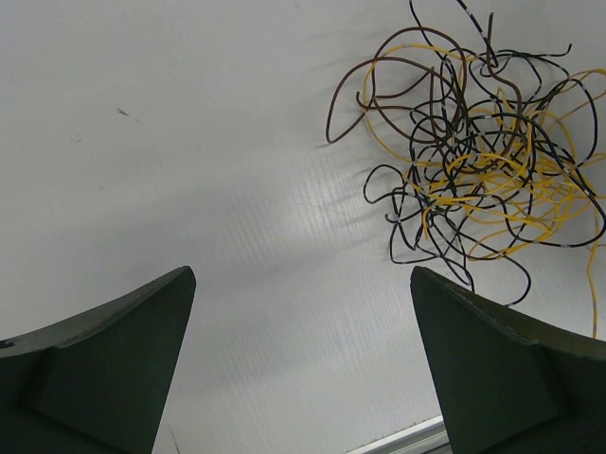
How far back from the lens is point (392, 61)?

Approx. 251 millimetres

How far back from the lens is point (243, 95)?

Approx. 247 millimetres

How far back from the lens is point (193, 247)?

Approx. 252 millimetres

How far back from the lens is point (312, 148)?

Approx. 252 millimetres

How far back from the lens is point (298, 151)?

Approx. 251 millimetres

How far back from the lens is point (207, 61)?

Approx. 245 millimetres

